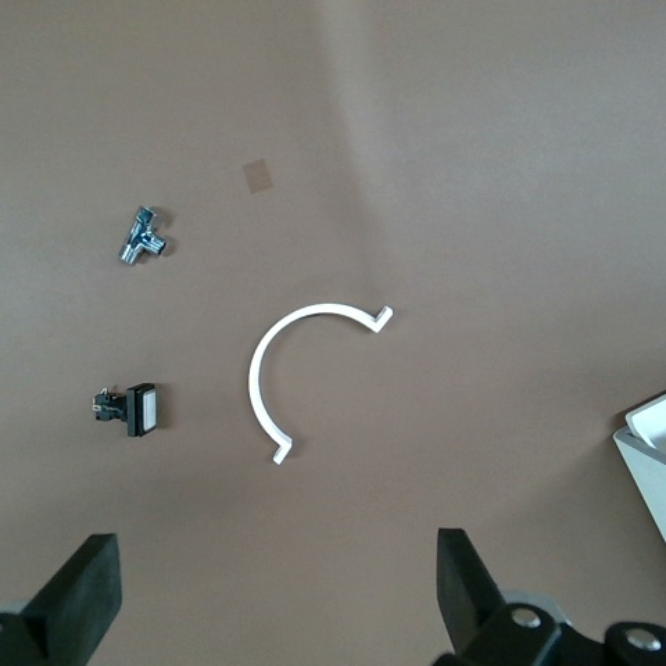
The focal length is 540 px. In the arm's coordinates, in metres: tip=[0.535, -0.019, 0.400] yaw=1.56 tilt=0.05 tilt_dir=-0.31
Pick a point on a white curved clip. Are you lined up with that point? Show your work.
White curved clip: at (376, 322)
Going straight down, the gripper lands at: (311, 347)
Error right in the image ≈ 0.069 m
Error up in the image ≈ 0.026 m
Image right, in the arm's axes = (cos(yaw), sin(yaw)) = (cos(1.56), sin(1.56)) = (0.011, 1.000)
Image up, in the arm's axes = (-sin(yaw), cos(yaw)) = (-1.000, 0.011)
Move = error right · image right + error up · image up = 0.069 · (0.011, 1.000) + 0.026 · (-1.000, 0.011) = (-0.025, 0.069) m
New position = tip + move = (0.535, -0.019) + (-0.025, 0.069) = (0.510, 0.050) m
Distance to move = √((-0.025)² + 0.069²) = 0.073 m
Lined up (within 0.02 m)? 0.073 ≥ 0.02, so no
